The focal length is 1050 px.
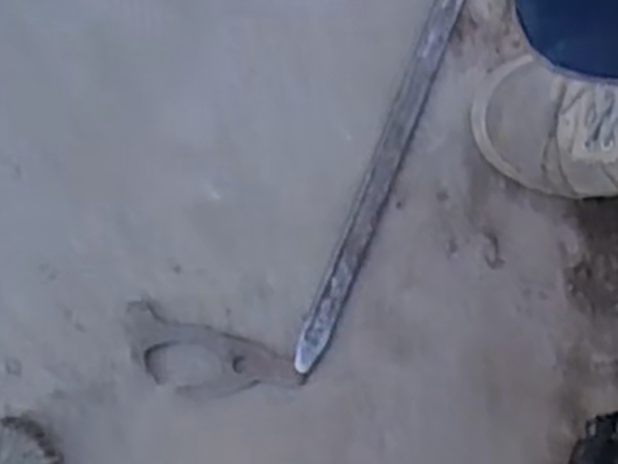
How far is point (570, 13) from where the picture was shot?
0.503m

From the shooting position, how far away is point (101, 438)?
695mm

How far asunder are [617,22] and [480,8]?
24.4 cm

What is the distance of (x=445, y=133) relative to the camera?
2.381 ft

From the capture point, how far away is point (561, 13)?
0.505m

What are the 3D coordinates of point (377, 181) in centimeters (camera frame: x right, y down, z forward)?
(4.7, -3.5, 71.8)

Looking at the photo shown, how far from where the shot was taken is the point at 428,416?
69.8cm

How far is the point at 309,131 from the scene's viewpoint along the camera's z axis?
72.8 cm

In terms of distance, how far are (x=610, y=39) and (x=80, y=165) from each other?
372 mm

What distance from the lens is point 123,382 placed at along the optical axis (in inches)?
27.58

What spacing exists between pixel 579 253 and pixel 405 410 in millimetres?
163

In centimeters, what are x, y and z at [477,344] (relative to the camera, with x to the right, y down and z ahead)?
(11.5, 7.7, 71.1)

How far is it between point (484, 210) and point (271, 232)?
0.149 meters

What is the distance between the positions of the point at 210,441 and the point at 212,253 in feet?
0.404

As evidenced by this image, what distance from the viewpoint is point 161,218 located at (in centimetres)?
71.4

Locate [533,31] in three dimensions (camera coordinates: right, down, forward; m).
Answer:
(0.116, -0.104, 0.530)

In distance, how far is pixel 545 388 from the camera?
70.8cm

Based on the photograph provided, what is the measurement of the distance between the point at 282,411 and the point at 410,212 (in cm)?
15.9
